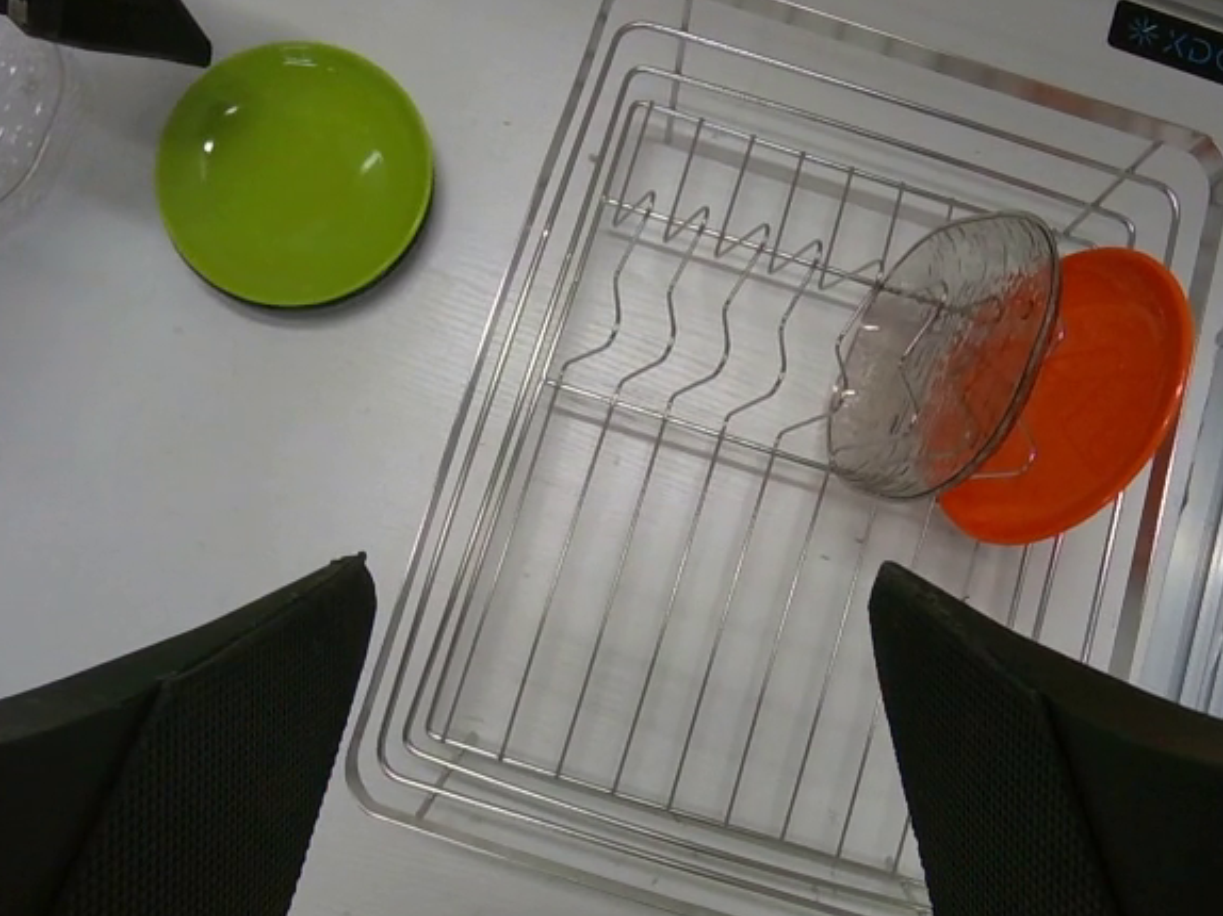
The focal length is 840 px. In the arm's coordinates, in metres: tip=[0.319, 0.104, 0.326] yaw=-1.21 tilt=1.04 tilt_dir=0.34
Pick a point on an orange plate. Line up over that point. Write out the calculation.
Orange plate: at (1102, 410)
Where the gripper would land: (624, 605)
Gap right in the image ≈ 0.213 m
Gap up in the image ≈ 0.085 m
Image right, in the arm's axes = (cos(yaw), sin(yaw)) = (cos(-1.21), sin(-1.21)) = (0.353, -0.936)
Image up, in the arm's axes = (-sin(yaw), cos(yaw)) = (0.936, 0.353)
Move = gap right × image right + gap up × image up = 0.213 × (0.353, -0.936) + 0.085 × (0.936, 0.353) = (0.155, -0.169) m
New position = tip + move = (0.319, 0.104) + (0.155, -0.169) = (0.474, -0.065) m
Distance to move = √(0.155² + (-0.169)²) = 0.229 m
Lined up before the move (within 0.02 m)? 0.229 ≥ 0.02, so no
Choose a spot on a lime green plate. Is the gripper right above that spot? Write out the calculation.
Lime green plate: at (297, 150)
Where the gripper would land: (624, 605)
Gap right in the image ≈ -0.189 m
Gap up in the image ≈ 0.254 m
Image right, in the arm's axes = (cos(yaw), sin(yaw)) = (cos(-1.21), sin(-1.21)) = (0.353, -0.936)
Image up, in the arm's axes = (-sin(yaw), cos(yaw)) = (0.936, 0.353)
Move = gap right × image right + gap up × image up = -0.189 × (0.353, -0.936) + 0.254 × (0.936, 0.353) = (0.171, 0.267) m
New position = tip + move = (0.319, 0.104) + (0.171, 0.267) = (0.490, 0.371) m
Distance to move = √(0.171² + 0.267²) = 0.317 m
Lined up (within 0.02 m)? 0.317 ≥ 0.02, so no
